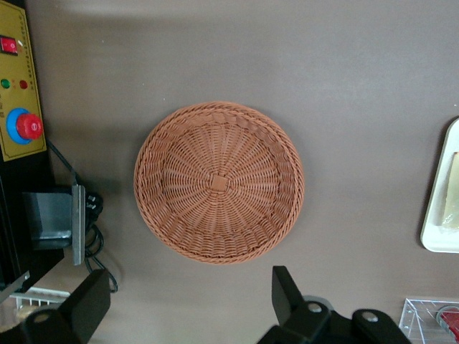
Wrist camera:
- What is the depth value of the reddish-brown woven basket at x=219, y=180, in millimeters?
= 512
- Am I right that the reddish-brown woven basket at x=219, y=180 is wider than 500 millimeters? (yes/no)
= No
